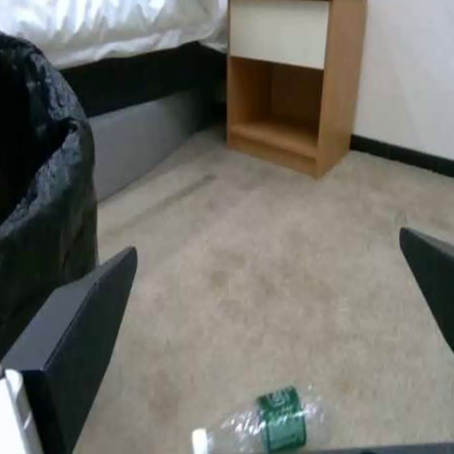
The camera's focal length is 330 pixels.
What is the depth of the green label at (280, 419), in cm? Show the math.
True size ≈ 5.2 cm
Edge pixels: (263, 423), (304, 415)
Apparent size = √((304 − 263)² + (423 − 415)²) = 42 px
Depth = focal length × true size ÷ apparent size = 330 × 5.2 ÷ 42 = 40.9 cm
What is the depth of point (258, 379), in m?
0.532
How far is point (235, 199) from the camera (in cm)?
100.1
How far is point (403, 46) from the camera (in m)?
1.145
